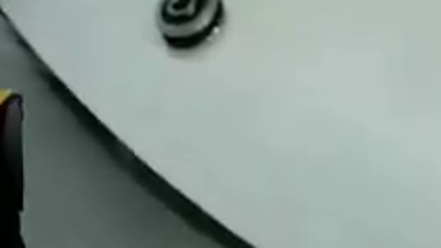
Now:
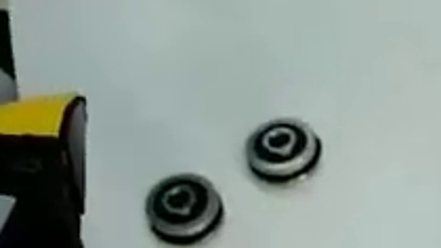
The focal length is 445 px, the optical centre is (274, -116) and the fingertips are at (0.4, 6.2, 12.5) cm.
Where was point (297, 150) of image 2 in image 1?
out of view
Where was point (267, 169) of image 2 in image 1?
out of view
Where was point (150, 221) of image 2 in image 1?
[160, 30]
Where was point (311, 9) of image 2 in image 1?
out of view
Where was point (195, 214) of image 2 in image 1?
[198, 12]
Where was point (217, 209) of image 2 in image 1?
[216, 4]
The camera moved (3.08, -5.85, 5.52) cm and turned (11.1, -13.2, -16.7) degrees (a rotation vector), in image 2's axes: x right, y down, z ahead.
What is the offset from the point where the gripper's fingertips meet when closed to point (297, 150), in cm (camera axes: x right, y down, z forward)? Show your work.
Same point in image 1: out of view, so can't triangulate
Depth by eye ≈ 21.7 cm
Right of the camera ≈ 1.3 cm
Down from the camera ≈ 14.8 cm
From the fingertips = (right, down, depth) - fingertips = (1.3, 14.8, 21.7) - (0.4, 6.2, 12.5) = (0.9, 8.6, 9.2) cm
Would closing now pinch that exact spot? no
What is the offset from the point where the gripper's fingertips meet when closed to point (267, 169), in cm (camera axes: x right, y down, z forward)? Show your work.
Same point in image 1: out of view, so can't triangulate
Depth by eye ≈ 20.9 cm
Right of the camera ≈ -0.4 cm
Down from the camera ≈ 15.6 cm
From the fingertips = (right, down, depth) - fingertips = (-0.4, 15.6, 20.9) - (0.4, 6.2, 12.5) = (-0.8, 9.4, 8.4) cm
Would closing now pinch that exact spot? no
